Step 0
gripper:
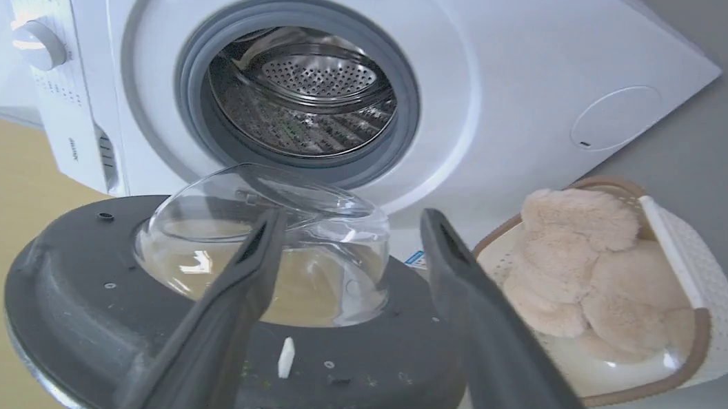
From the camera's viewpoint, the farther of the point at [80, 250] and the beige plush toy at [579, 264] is the beige plush toy at [579, 264].
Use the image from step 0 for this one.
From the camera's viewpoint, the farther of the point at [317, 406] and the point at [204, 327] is the point at [317, 406].
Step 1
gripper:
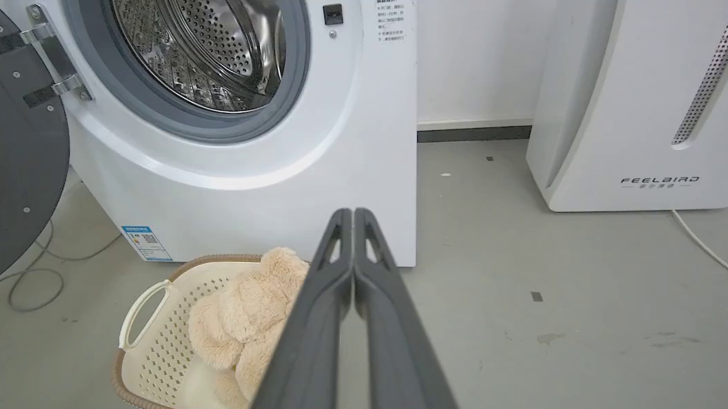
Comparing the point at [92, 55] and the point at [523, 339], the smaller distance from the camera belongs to the point at [92, 55].
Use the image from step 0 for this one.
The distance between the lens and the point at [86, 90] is 43 cm.
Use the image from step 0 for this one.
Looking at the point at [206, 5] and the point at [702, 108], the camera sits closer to the point at [206, 5].
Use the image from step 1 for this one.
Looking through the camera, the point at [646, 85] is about 55 cm away.
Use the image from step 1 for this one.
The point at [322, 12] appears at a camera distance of 40 cm.
